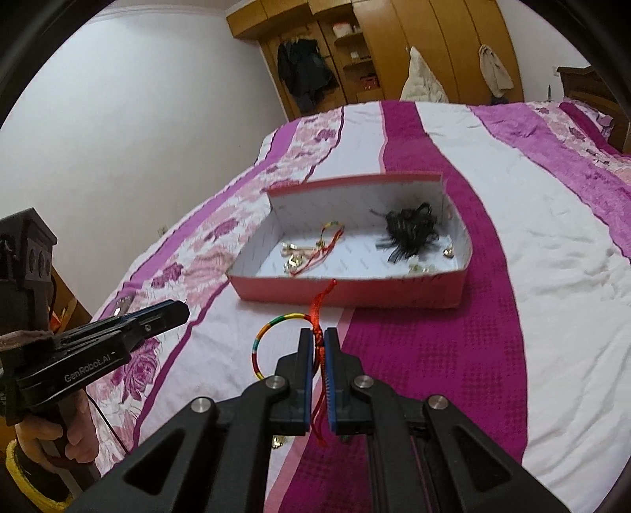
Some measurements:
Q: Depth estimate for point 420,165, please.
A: Depth: 0.504 metres.
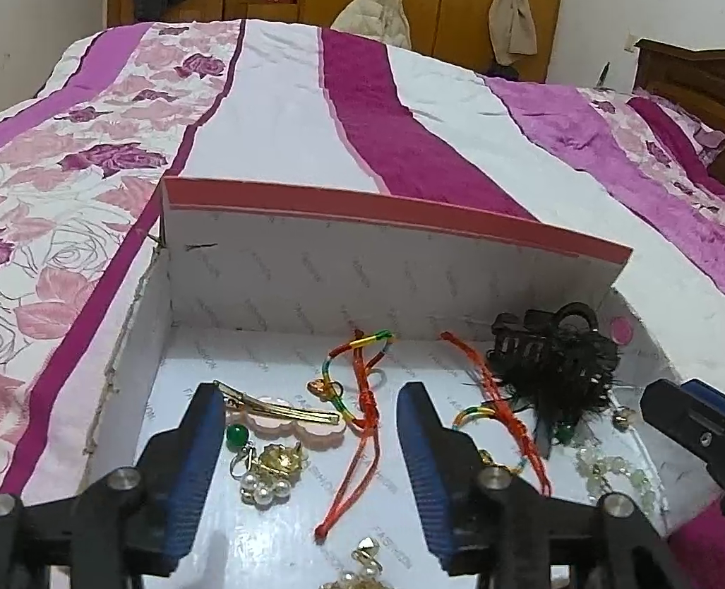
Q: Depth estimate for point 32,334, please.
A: Depth: 0.179 metres.
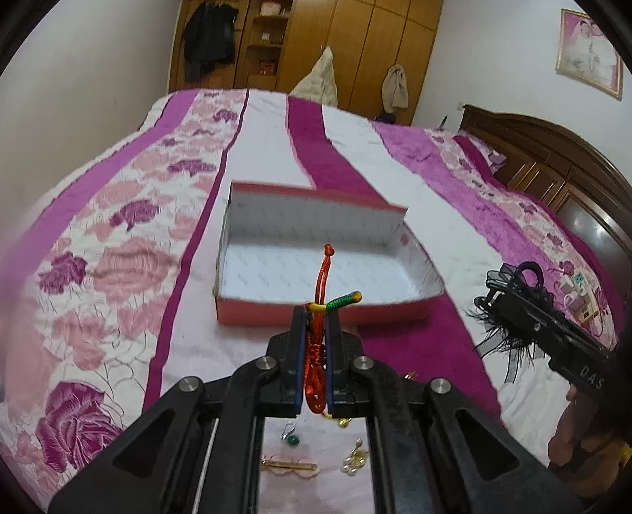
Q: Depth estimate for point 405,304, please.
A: Depth: 0.270 metres.
